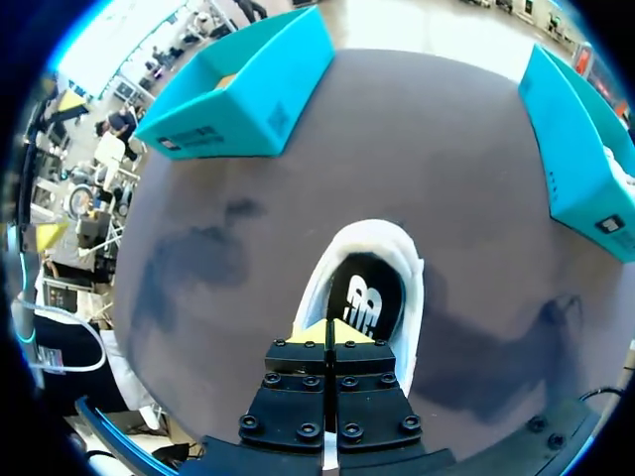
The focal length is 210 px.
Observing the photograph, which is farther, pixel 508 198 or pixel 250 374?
pixel 250 374

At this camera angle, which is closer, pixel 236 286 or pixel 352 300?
pixel 352 300

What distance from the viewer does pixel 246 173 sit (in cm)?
29.5

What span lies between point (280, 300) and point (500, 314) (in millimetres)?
265

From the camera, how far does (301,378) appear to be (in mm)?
67

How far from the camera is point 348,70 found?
0.294 metres

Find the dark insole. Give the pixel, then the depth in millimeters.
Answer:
(366, 298), 147 millimeters

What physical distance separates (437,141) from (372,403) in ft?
0.941

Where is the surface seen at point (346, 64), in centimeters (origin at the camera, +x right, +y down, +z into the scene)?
(3.0, -35.5, 30.0)

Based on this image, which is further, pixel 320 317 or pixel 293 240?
pixel 293 240

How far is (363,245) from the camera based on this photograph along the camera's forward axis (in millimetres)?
121

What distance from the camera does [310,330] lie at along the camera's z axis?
98mm

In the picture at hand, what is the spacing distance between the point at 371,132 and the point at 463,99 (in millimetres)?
183

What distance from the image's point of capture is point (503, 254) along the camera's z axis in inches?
7.20

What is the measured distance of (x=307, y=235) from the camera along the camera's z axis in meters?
0.248

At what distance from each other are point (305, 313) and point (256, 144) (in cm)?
24.2

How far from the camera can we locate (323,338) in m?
0.090

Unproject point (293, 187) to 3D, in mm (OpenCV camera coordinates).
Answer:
(-51, -74, 266)
